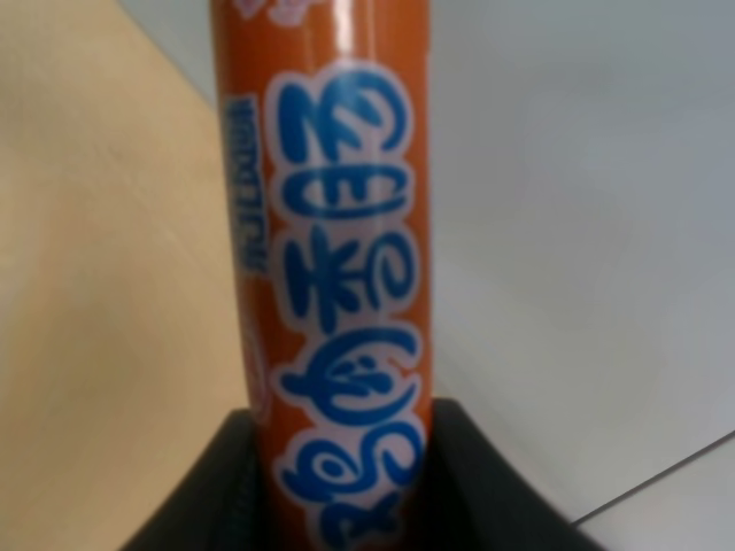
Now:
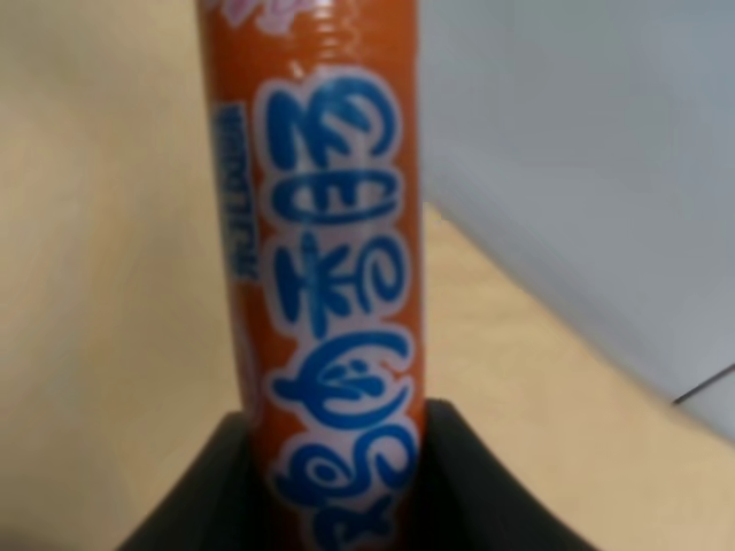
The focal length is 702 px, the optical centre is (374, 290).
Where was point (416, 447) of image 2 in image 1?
on the gripper
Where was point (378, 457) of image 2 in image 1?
moved
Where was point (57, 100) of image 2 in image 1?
out of view
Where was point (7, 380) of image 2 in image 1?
out of view
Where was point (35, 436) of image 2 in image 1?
out of view
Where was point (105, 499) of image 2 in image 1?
out of view
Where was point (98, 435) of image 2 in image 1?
out of view
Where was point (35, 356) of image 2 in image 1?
out of view
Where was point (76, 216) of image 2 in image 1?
out of view
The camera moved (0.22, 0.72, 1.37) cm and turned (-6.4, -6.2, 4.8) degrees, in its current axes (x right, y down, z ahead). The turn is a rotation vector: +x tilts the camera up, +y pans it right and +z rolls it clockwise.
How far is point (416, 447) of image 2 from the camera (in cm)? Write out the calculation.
Same point in image 1: it moves with the camera, so can't triangulate
Depth ≈ 10.0 cm
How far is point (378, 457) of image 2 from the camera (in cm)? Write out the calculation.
Same point in image 1: it moved, so can't triangulate
Depth ≈ 9.6 cm
